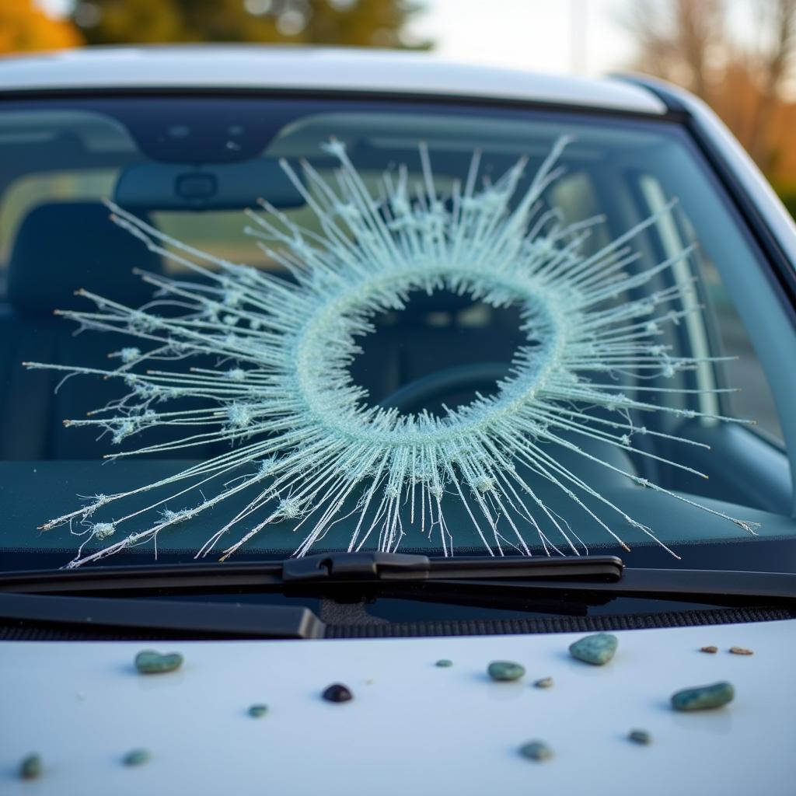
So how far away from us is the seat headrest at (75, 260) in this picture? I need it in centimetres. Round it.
roughly 240 centimetres
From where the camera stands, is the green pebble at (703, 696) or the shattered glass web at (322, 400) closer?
the green pebble
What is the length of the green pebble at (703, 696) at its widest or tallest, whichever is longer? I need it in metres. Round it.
roughly 0.07 metres
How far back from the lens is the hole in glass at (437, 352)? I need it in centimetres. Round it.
roughly 231 centimetres
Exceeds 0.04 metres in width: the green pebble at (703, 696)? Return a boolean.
false
